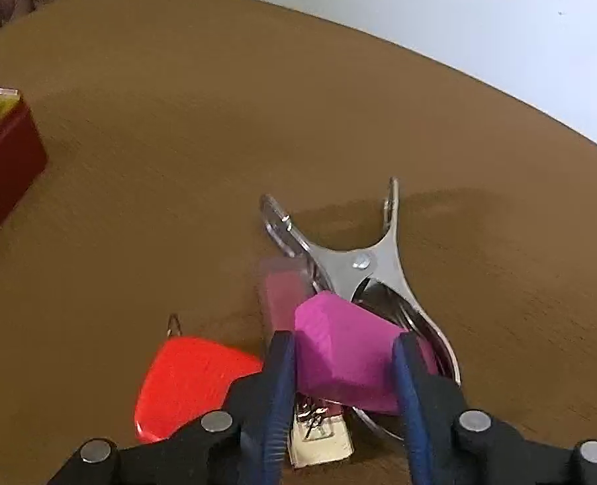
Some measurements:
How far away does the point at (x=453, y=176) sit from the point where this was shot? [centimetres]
The point at (x=453, y=176) sits about 25.1cm away.
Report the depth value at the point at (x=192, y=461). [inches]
Estimated at 2.7in.
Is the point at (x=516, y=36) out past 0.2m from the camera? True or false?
true
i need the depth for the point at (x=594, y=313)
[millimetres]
About 190mm.
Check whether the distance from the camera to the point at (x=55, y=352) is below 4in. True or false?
false
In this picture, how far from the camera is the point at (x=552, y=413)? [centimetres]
15.8cm or so.
